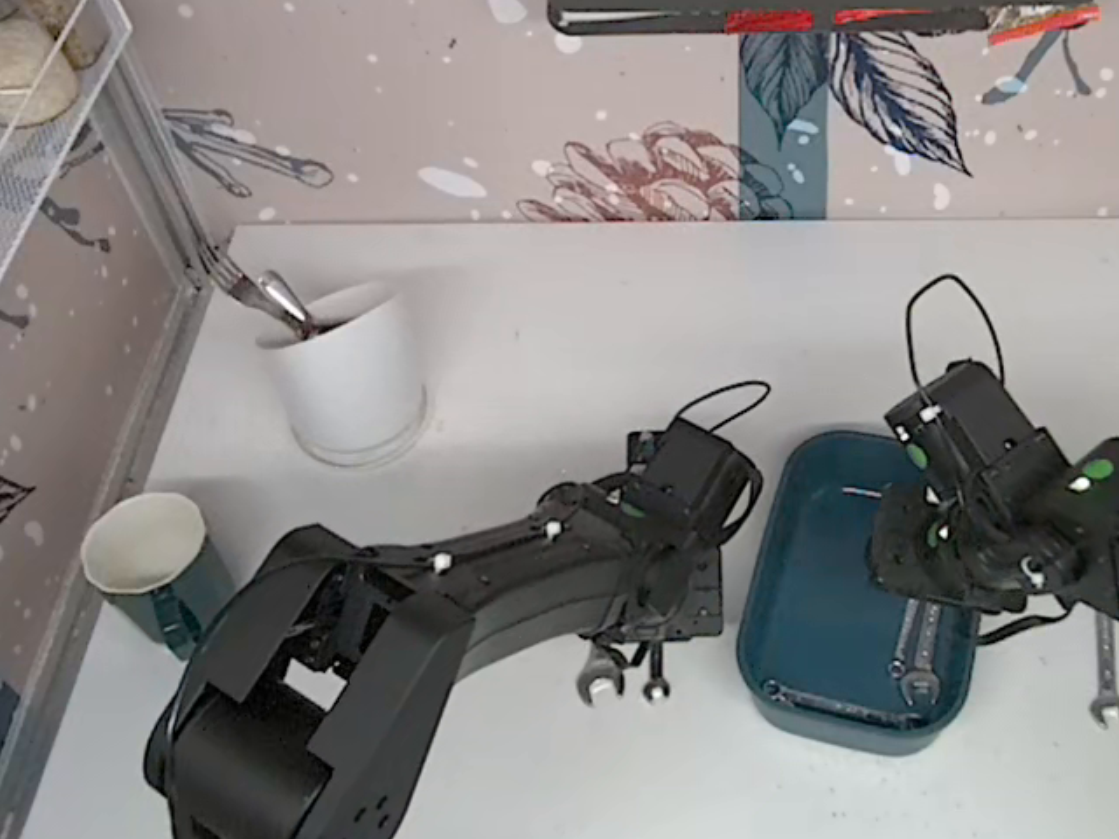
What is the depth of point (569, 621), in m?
0.664
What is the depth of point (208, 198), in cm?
124.1
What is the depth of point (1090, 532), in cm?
60.8
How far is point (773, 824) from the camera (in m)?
0.881
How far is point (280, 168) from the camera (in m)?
1.217
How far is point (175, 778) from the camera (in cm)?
50.7
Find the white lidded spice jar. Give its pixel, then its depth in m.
(20, 70), 0.843 m
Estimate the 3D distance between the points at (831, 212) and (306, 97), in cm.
50.5
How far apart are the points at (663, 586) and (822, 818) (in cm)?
25.9
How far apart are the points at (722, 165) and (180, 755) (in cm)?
83.1
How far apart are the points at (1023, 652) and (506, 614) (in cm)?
50.0
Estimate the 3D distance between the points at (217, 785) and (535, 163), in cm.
80.5
